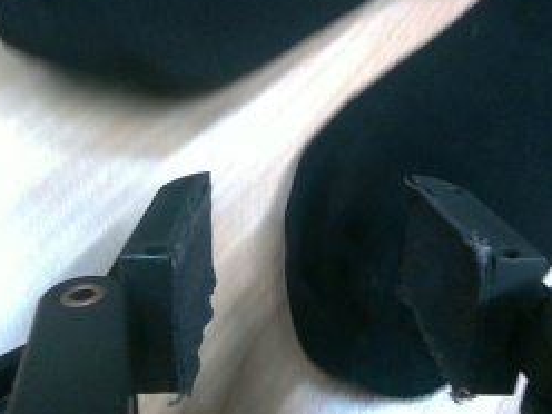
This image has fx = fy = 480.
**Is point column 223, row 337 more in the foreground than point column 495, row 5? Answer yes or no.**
Yes.

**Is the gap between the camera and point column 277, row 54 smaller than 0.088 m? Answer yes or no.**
No.

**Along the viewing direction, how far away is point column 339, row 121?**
0.148 m.

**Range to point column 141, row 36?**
0.137 m.

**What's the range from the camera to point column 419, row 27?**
0.173 m.

